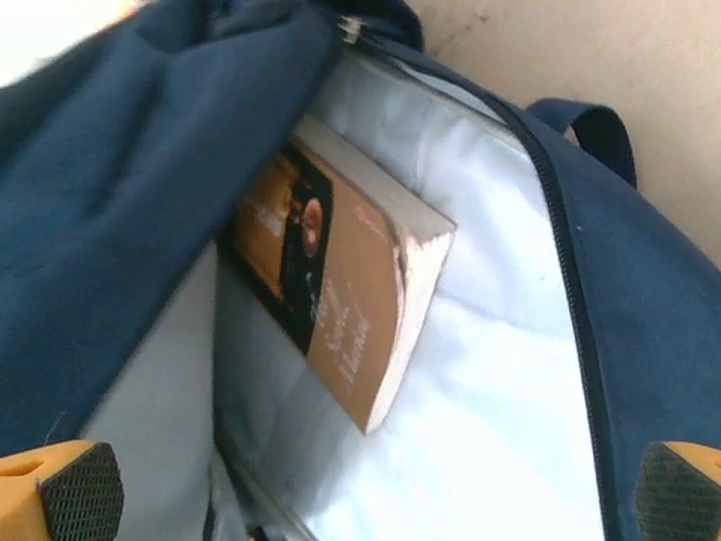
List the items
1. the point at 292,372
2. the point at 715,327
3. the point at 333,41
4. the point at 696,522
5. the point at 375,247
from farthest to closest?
the point at 292,372, the point at 375,247, the point at 333,41, the point at 715,327, the point at 696,522

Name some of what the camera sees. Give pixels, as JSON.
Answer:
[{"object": "book", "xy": [346, 282]}]

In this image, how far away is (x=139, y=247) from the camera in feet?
0.589

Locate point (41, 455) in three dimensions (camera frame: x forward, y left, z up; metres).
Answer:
(0.086, 0.046, -0.027)

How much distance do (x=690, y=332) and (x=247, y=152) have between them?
149 mm

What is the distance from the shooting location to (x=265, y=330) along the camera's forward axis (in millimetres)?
369

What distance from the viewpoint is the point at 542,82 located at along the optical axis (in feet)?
0.909

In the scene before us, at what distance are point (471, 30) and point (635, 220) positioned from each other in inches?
6.74

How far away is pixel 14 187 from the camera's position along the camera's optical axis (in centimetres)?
17.8

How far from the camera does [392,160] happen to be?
0.284m

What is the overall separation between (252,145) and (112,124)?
4.4 cm

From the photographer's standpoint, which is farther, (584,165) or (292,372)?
(292,372)

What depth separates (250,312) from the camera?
37.9 centimetres

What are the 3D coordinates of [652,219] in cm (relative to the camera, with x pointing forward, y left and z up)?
(17.6, -8.8, 1.5)

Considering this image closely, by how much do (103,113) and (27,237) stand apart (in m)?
0.045

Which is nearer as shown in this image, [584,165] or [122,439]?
[584,165]

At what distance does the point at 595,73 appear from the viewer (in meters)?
0.258

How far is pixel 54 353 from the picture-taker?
16.7cm
